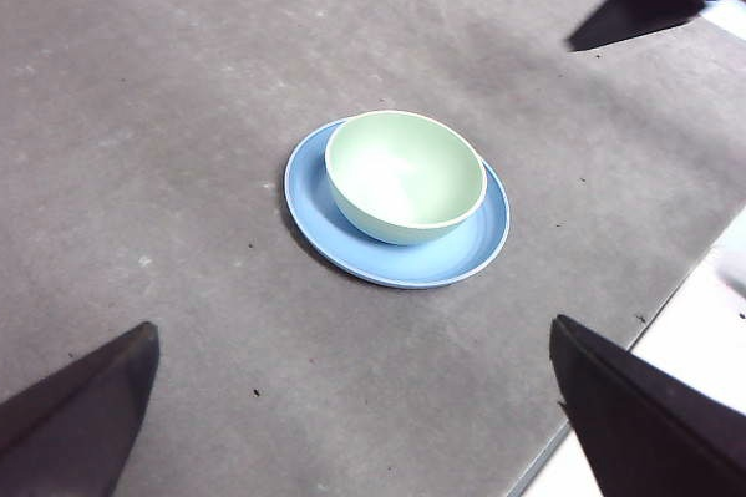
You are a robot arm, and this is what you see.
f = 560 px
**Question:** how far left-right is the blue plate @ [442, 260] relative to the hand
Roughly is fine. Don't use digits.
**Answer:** seven centimetres to the right

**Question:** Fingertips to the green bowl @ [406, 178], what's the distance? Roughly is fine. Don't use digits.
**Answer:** forty-two centimetres

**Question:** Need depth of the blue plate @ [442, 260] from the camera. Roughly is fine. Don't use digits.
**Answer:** forty-seven centimetres

